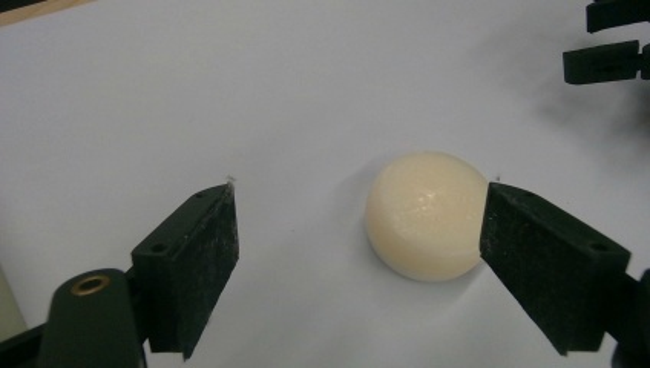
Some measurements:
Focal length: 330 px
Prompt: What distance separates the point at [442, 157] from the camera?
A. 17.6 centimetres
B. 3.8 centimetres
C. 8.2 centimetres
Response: A. 17.6 centimetres

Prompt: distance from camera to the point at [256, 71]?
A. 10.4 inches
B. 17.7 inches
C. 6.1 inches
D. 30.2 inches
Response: A. 10.4 inches

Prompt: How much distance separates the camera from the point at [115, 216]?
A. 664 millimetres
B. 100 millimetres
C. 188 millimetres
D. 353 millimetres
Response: C. 188 millimetres

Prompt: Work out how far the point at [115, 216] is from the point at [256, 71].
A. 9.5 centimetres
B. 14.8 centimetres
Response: B. 14.8 centimetres

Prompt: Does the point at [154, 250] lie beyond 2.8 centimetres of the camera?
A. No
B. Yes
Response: B. Yes

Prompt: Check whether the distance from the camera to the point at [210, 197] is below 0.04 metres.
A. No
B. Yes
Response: A. No

